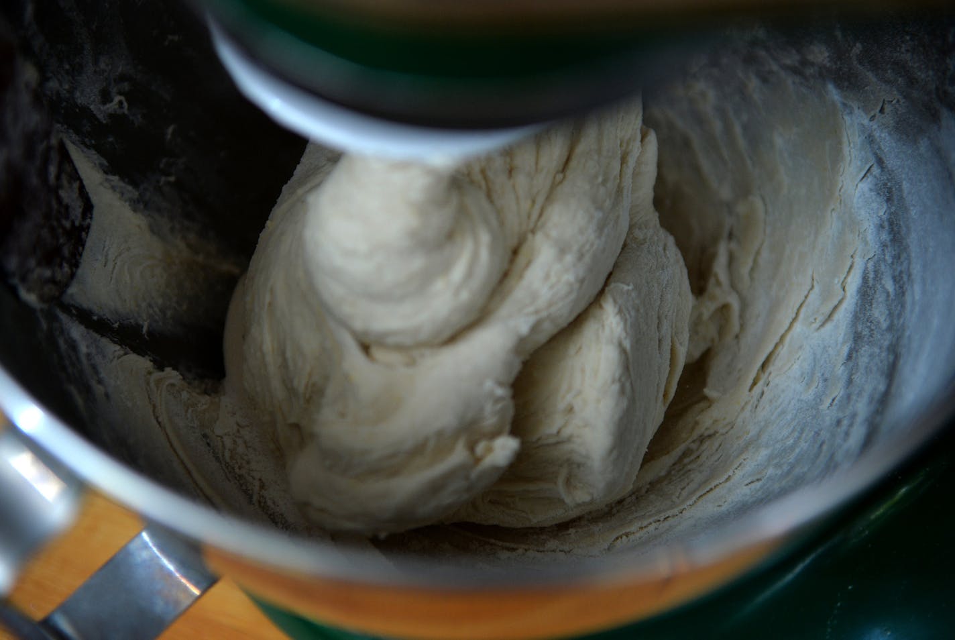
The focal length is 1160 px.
1. depth from camera for the white dough
[A] 94 millimetres
[B] 329 millimetres
[C] 615 millimetres
[D] 176 millimetres
[B] 329 millimetres
2. depth from camera for the spot at [263, 471]
[A] 349 millimetres
[B] 737 millimetres
[C] 1555 millimetres
[A] 349 millimetres
3. depth from camera for the spot at [869, 76]
[A] 729 millimetres
[B] 370 millimetres
[B] 370 millimetres
